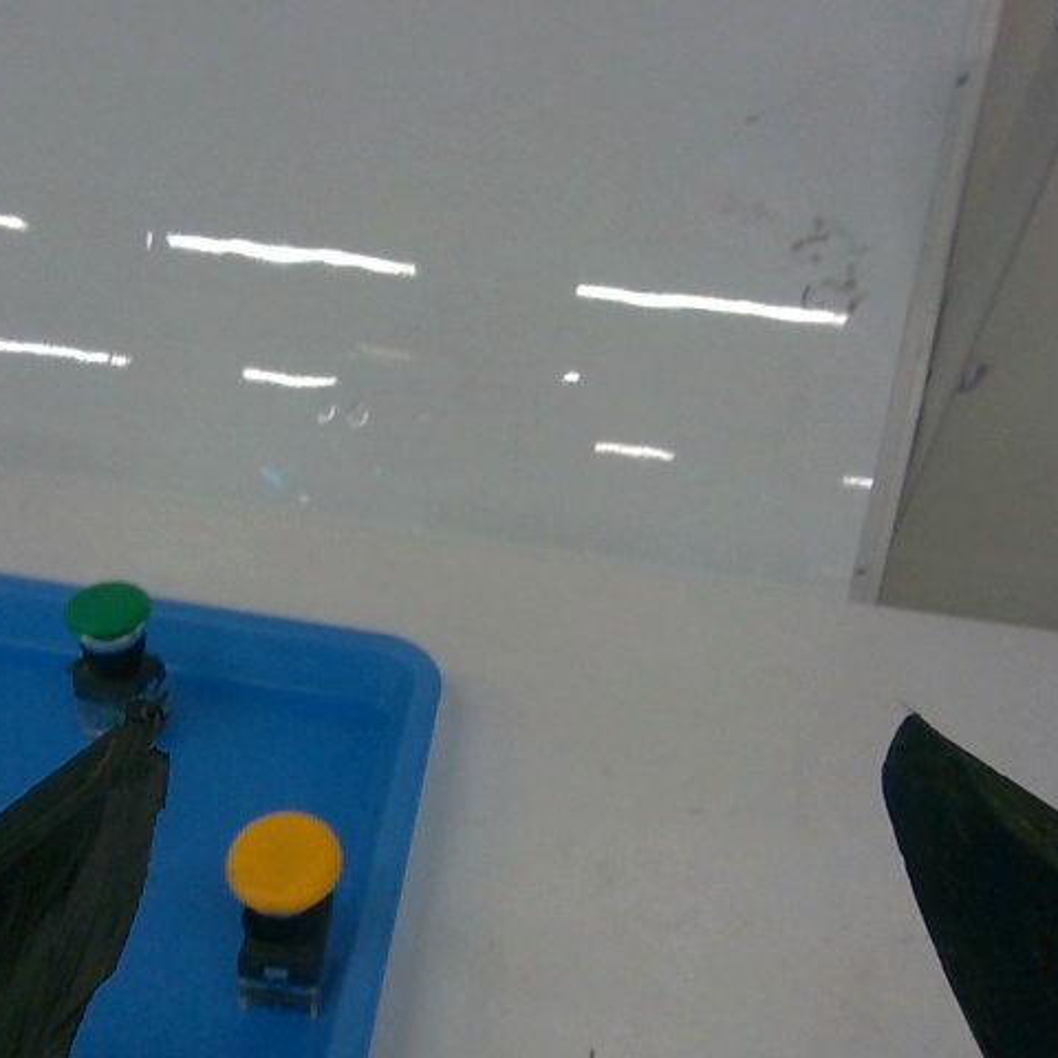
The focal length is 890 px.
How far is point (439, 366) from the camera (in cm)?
60.6
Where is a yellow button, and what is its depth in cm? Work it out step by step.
Location: (285, 858)
Edges: (228, 864), (340, 864)
Apparent size = 340 - 228 = 112 px
Actual size: about 3.7 cm
Distance = focal length * actual size / apparent size = 890 * 3.7 / 112 = 29.4 cm
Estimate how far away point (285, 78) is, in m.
0.57
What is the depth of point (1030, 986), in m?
0.08
